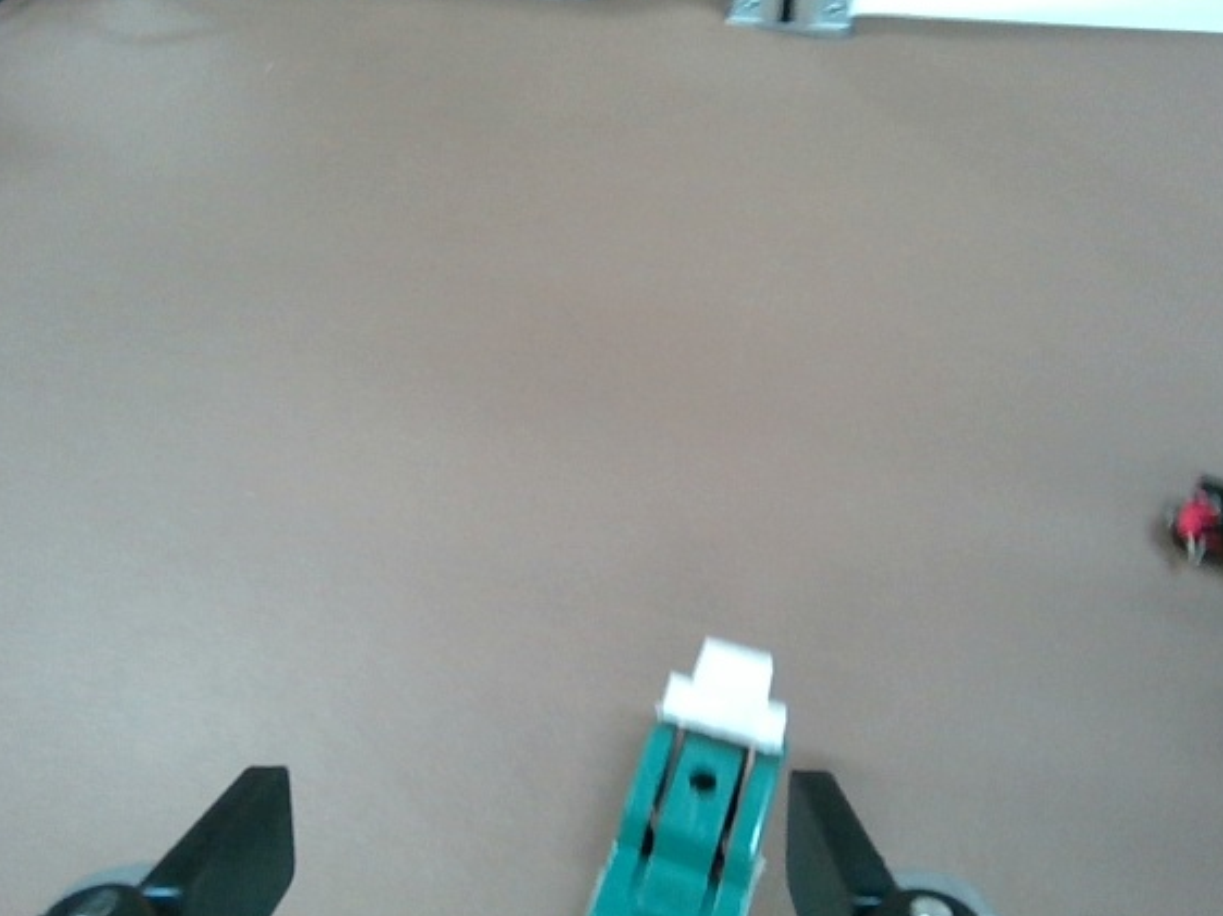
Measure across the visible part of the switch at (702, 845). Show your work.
True size ≈ 4.2 cm
Opposite edges: (621, 818), (759, 864)
Size in the image = √((759 − 621)² + (864 − 818)²) = 145 px
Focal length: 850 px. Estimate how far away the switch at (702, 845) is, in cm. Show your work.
Depth = focal length × true size ÷ size in the image = 850 × 4.2 ÷ 145 = 24.6 cm
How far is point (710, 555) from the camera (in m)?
0.351
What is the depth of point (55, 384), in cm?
44.2
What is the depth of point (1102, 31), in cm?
53.8
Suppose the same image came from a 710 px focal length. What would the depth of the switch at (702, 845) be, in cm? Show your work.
Depth = focal length × true size ÷ size in the image = 710 × 4.2 ÷ 145 = 20.6 cm
